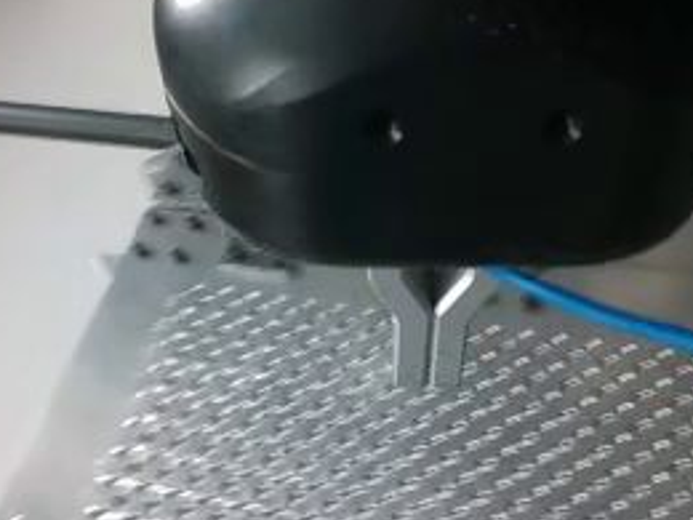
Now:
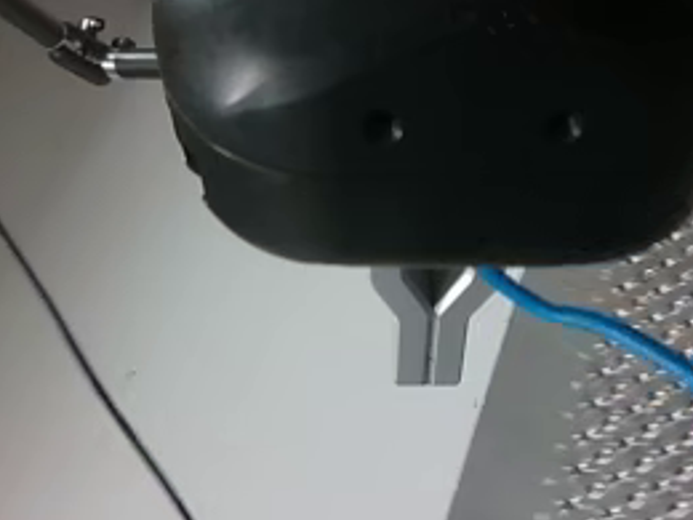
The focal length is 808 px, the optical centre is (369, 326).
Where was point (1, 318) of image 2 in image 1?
out of view
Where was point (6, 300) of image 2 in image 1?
out of view
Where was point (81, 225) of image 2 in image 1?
out of view
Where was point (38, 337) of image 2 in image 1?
out of view
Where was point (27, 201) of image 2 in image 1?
out of view
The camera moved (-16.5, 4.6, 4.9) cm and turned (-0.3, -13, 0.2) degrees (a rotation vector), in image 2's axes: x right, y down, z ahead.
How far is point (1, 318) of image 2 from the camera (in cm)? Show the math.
Match in image 1: out of view, so can't triangulate
Estimated depth ≈ 157.6 cm
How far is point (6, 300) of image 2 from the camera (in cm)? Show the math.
Match in image 1: out of view, so can't triangulate
Estimated depth ≈ 160.4 cm
